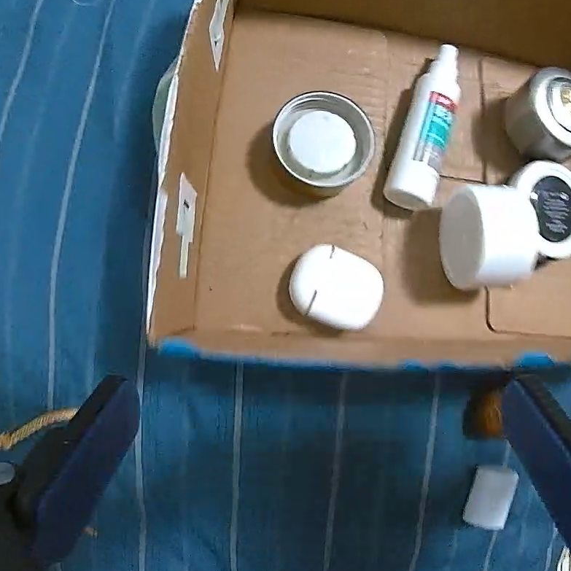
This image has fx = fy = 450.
Would moving the gripper leftward in the image take it from the round grey cosmetic compact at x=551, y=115 toward the bottle at x=413, y=178?
Answer: yes
If the round grey cosmetic compact were moved halfway toward the bottle at x=413, y=178, would it then be left of the bottle at x=413, y=178 in the camera's view?
Answer: no
